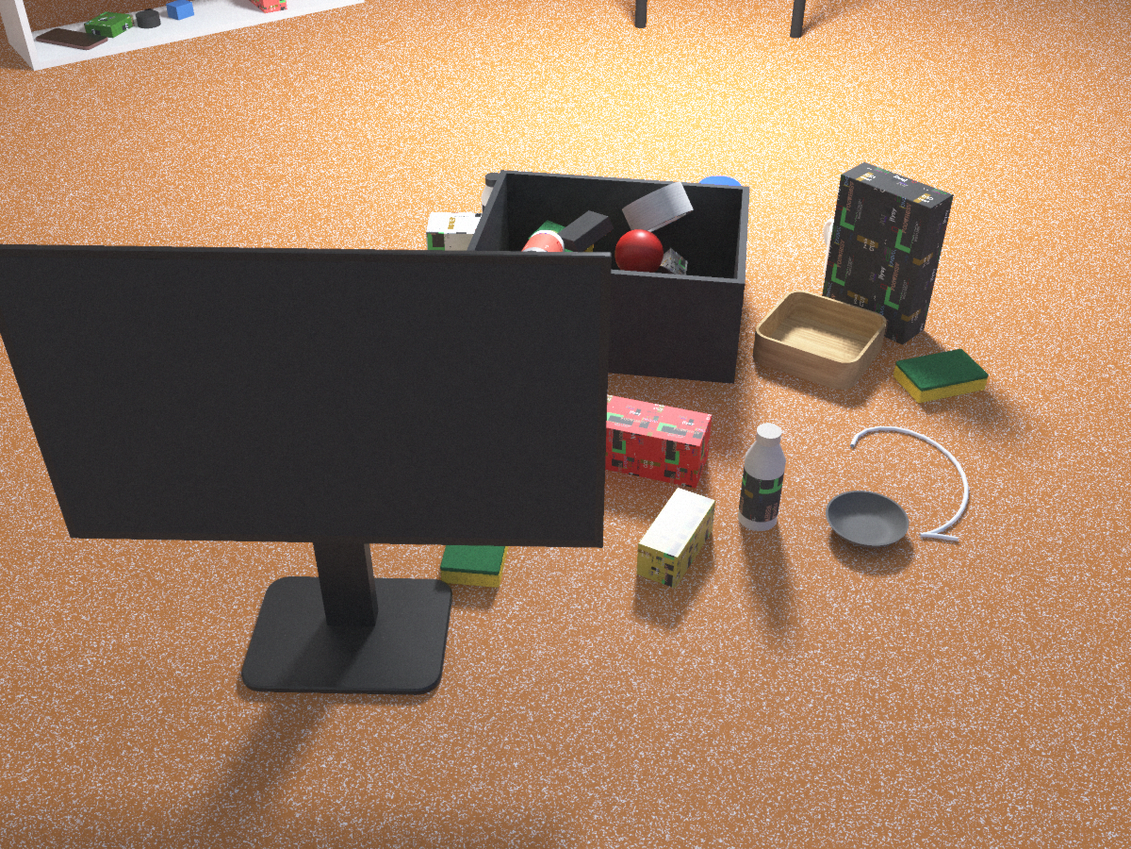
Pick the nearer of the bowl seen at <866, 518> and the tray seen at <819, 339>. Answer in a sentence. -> The bowl sits closer.
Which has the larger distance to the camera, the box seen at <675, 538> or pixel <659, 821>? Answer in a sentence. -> The more distant is the box seen at <675, 538>.
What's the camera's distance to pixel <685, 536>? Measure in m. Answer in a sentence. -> Pixel <685, 536> sits about 1.41 metres away.
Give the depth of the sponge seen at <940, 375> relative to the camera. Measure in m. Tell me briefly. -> Depth: 1.72 metres.
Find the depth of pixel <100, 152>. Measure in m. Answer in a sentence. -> I'd estimate 2.37 metres.
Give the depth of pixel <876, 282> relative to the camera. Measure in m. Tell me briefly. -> Around 1.81 metres.
